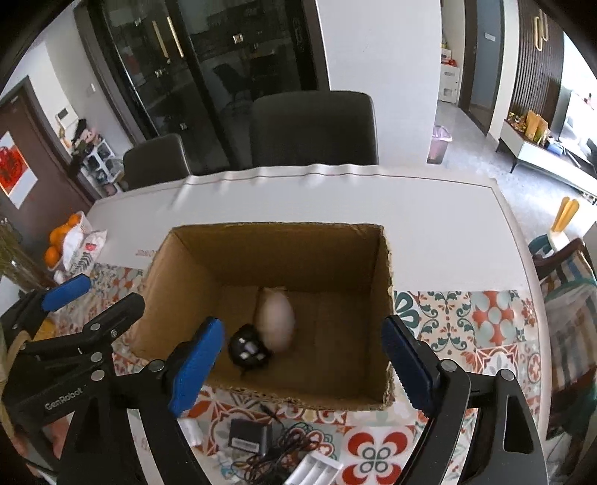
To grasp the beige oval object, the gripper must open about 4.9 centimetres.
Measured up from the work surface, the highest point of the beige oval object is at 4.8 centimetres.
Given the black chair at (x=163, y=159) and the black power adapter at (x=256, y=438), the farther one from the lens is the black chair.
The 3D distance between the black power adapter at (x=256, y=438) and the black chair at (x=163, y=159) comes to 76.0 centimetres.
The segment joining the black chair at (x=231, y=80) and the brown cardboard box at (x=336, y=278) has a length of 142.8 centimetres.
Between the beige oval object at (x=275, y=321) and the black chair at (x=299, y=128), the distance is 54.3 centimetres.
